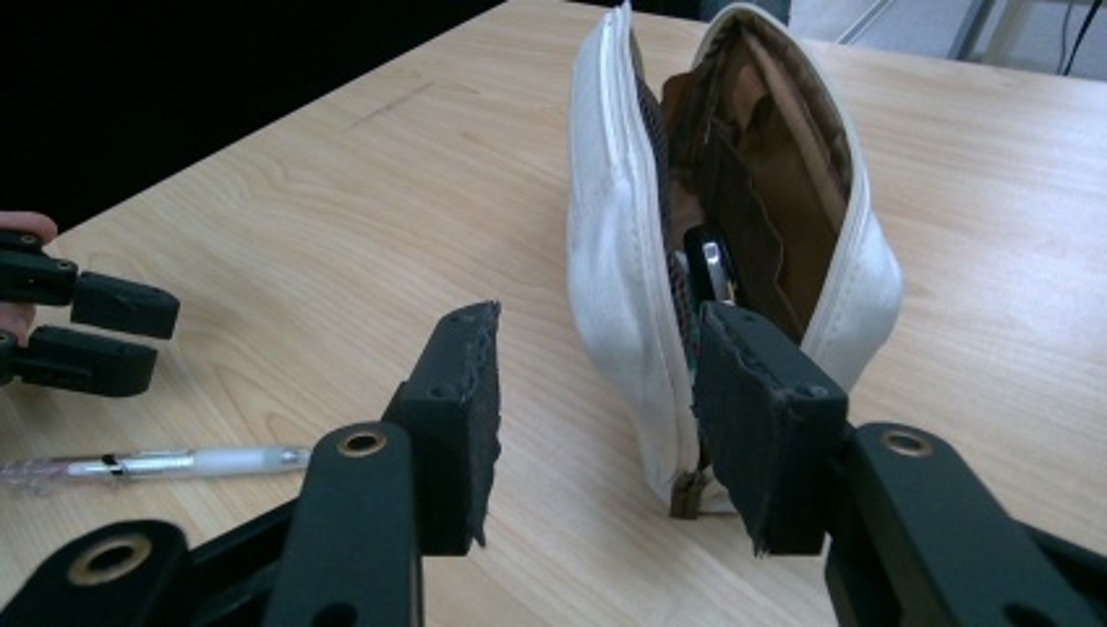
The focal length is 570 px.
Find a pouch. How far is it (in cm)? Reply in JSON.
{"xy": [734, 160], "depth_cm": 24.9}
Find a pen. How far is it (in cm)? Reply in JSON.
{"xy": [246, 461], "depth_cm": 22.9}
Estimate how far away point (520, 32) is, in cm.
53.4
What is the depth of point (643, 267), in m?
0.143
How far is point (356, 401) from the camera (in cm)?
25.4
